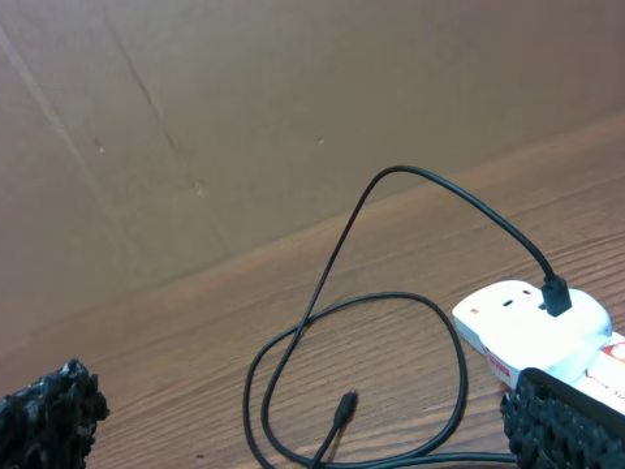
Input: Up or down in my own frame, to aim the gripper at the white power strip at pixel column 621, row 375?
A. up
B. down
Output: B. down
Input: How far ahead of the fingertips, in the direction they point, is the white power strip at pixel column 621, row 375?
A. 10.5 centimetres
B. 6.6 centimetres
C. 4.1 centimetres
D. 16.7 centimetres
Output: A. 10.5 centimetres
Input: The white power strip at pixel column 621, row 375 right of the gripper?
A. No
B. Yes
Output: B. Yes
